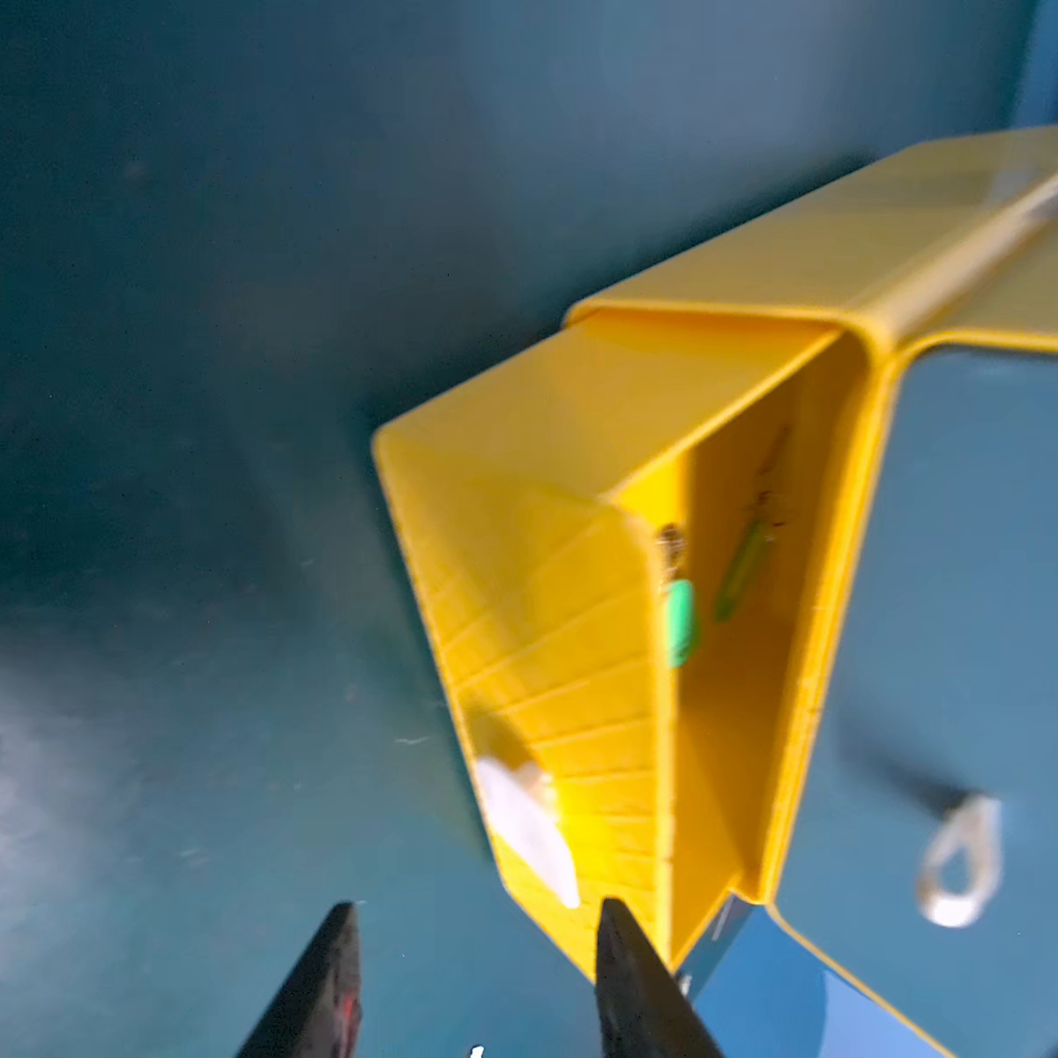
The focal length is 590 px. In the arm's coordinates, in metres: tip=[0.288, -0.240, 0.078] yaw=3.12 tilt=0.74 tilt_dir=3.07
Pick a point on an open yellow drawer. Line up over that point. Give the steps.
Open yellow drawer: at (525, 587)
Spot straight below the gripper: (300, 693)
Gap right in the picture: about 0.026 m
Gap up in the picture: about 0.036 m
Picture right, in the arm's axes = (cos(yaw), sin(yaw)) = (cos(3.12), sin(3.12)) = (-1.000, 0.022)
Picture up, in the arm's axes = (-sin(yaw), cos(yaw)) = (-0.022, -1.000)
Move = gap right * picture right + gap up * picture up = 0.026 * (-1.000, 0.022) + 0.036 * (-0.022, -1.000) = (-0.027, -0.035) m
Goal = tip + move = (0.288, -0.240) + (-0.027, -0.035) = (0.261, -0.275) m
Distance to move = sqrt((-0.027)^2 + (-0.035)^2) = 0.044 m
Lined up already (within 0.02 m)? 0.044 >= 0.02, so no
